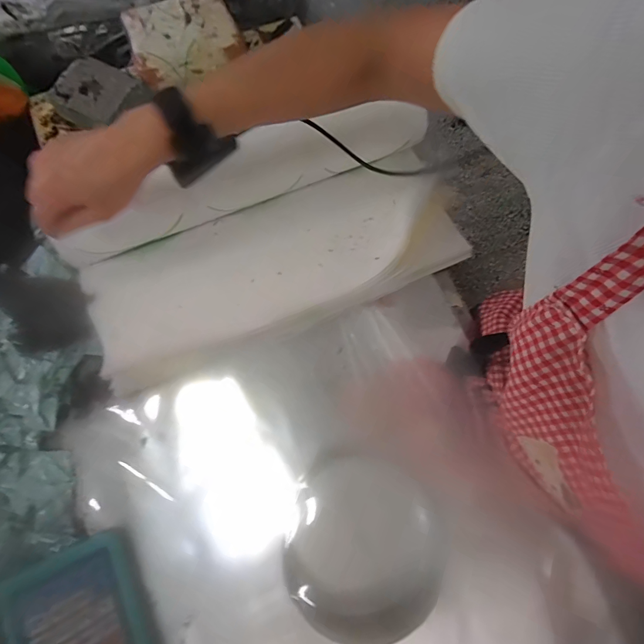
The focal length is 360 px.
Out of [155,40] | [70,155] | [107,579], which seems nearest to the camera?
[70,155]

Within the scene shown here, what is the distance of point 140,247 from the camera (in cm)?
46.1

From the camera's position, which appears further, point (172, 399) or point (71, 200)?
point (172, 399)

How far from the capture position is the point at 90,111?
1.494 ft

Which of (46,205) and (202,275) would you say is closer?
(46,205)

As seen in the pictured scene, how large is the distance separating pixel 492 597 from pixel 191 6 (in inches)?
35.06

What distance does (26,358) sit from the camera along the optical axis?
0.432m

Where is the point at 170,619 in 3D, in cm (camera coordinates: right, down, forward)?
(-16.5, 32.4, 39.3)

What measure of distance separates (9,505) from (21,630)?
133mm

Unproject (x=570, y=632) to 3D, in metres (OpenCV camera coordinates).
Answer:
(0.319, 0.398, 0.462)

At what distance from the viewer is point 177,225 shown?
47.0cm

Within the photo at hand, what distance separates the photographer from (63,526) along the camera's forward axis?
406 millimetres

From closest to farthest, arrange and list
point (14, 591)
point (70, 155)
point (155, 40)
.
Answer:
point (70, 155) < point (14, 591) < point (155, 40)

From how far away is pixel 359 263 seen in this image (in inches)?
18.94

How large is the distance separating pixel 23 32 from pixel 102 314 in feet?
1.390

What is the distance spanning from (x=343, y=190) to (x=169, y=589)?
52.6 cm

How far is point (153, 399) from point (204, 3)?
1.739ft

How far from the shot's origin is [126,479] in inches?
16.58

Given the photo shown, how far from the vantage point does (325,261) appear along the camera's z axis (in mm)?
480

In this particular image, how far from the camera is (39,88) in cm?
53.4

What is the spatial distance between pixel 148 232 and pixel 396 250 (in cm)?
32.2

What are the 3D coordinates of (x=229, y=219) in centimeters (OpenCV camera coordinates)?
(-12.4, -13.8, 48.4)
